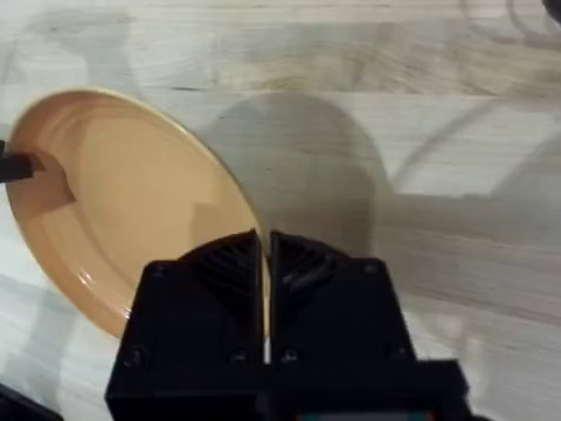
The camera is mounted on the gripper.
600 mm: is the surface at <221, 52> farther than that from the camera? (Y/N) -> N
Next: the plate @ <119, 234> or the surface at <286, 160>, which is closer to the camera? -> The plate @ <119, 234>
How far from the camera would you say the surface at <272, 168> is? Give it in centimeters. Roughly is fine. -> Roughly 34 cm
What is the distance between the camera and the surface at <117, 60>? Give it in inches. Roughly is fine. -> Roughly 15 in
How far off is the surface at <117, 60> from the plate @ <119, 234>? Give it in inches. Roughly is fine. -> Roughly 9 in
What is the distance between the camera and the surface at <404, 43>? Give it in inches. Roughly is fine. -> Roughly 11 in
